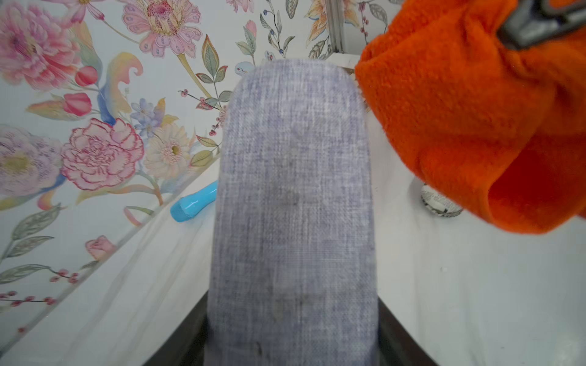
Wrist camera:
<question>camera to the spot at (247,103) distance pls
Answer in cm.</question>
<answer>7.5</answer>
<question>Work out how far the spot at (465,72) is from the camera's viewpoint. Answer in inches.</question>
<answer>4.1</answer>
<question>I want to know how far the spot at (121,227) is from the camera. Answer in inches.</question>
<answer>20.5</answer>
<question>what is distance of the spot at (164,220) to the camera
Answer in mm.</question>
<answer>494</answer>
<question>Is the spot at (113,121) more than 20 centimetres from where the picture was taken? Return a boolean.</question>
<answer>True</answer>
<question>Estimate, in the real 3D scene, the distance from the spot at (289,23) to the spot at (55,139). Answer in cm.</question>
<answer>62.4</answer>
